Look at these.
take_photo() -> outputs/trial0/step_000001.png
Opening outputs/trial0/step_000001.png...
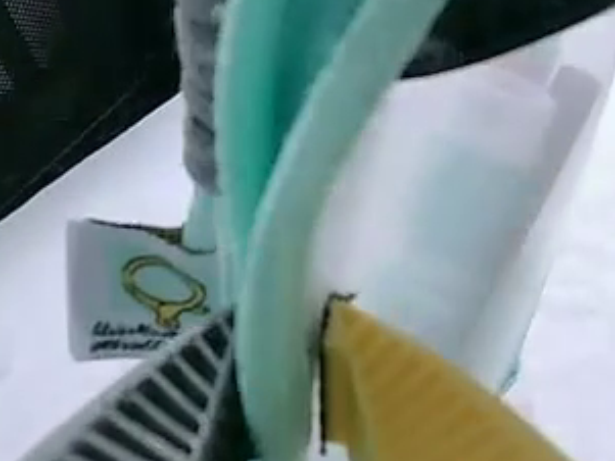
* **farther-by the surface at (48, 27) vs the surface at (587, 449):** 14.9 in
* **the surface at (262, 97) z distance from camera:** 4.5 in
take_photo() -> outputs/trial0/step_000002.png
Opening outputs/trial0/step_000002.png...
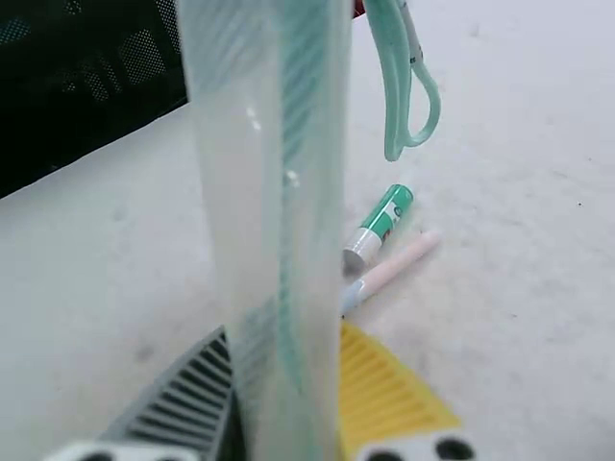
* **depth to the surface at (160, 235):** 13.7 in
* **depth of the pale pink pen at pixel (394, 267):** 11.1 in
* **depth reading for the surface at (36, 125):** 21.5 in
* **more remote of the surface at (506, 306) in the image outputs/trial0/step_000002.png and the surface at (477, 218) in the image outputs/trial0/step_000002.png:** The surface at (477, 218) in the image outputs/trial0/step_000002.png
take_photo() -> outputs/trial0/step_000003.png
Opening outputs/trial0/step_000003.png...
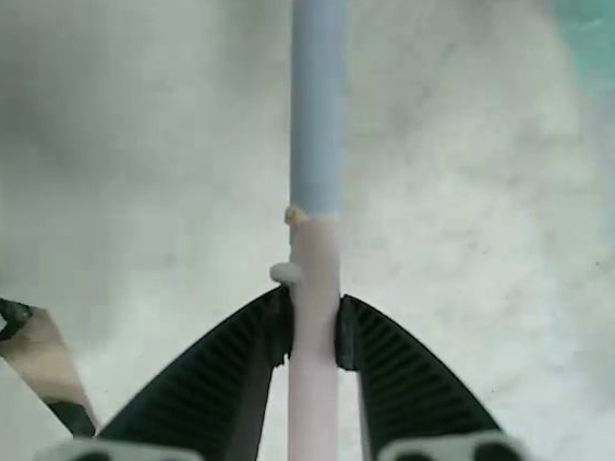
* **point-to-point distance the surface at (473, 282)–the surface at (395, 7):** 3.8 in
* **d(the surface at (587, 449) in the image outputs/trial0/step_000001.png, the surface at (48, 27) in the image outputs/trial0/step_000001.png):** 21.0 in
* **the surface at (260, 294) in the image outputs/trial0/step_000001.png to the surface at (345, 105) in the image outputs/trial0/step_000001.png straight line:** 1.1 in
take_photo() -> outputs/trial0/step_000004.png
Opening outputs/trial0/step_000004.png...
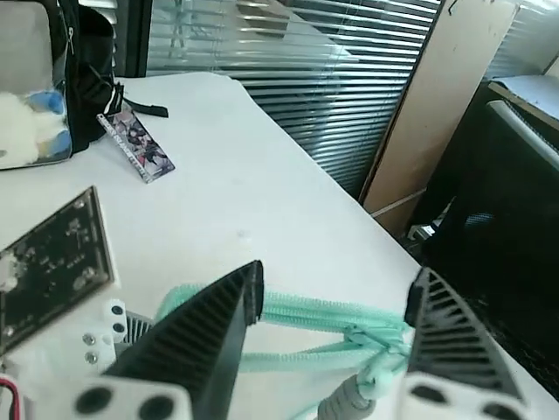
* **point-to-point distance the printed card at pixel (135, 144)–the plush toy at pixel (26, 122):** 4.7 in
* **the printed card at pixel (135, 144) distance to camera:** 19.7 in
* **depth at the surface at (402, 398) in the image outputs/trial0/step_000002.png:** 4.1 in
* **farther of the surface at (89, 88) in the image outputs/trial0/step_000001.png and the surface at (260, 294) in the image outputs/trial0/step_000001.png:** The surface at (89, 88) in the image outputs/trial0/step_000001.png
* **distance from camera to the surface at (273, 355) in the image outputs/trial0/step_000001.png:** 4.8 in
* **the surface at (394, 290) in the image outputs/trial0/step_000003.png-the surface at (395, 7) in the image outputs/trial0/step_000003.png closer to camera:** The surface at (395, 7) in the image outputs/trial0/step_000003.png
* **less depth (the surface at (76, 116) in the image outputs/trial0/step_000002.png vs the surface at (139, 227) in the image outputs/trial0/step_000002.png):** The surface at (139, 227) in the image outputs/trial0/step_000002.png
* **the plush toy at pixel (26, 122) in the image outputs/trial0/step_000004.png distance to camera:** 16.2 in
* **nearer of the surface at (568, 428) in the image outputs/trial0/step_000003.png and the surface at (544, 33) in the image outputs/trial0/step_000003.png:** The surface at (544, 33) in the image outputs/trial0/step_000003.png
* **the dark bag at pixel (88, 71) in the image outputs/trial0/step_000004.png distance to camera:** 17.4 in
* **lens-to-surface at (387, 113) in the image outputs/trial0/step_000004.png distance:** 47.2 in
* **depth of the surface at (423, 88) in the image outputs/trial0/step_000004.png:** 41.9 in
